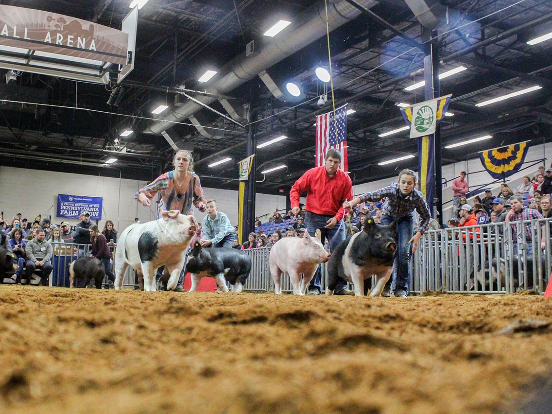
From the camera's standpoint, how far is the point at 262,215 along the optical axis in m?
33.7

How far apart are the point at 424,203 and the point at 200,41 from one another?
12.2 m

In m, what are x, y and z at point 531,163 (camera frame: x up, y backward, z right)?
(1.84, -22.31, 10.81)

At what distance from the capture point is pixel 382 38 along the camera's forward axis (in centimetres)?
1469

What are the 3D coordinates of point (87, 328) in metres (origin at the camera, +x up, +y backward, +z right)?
(-0.40, -1.76, -0.63)

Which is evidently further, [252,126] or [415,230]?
[252,126]

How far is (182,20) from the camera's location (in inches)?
618

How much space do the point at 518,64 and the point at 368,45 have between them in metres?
5.87

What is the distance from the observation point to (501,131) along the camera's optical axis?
866 inches

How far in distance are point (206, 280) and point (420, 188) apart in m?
5.25

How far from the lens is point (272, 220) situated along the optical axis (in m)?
26.3

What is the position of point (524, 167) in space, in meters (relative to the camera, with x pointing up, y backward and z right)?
(1.68, -22.37, 10.51)

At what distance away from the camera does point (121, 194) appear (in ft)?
101

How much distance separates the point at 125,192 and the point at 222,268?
24035 mm

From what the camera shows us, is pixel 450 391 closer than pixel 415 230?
Yes

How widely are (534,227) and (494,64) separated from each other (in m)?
10.9

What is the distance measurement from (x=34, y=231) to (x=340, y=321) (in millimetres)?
12576

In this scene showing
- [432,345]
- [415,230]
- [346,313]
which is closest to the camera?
[432,345]

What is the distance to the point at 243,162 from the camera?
18.9 metres

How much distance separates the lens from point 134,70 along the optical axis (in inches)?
748

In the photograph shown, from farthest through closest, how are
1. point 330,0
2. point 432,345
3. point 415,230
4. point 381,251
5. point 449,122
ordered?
point 449,122, point 330,0, point 415,230, point 381,251, point 432,345

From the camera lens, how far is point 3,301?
2.95 metres

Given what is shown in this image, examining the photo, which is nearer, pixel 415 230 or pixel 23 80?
pixel 415 230
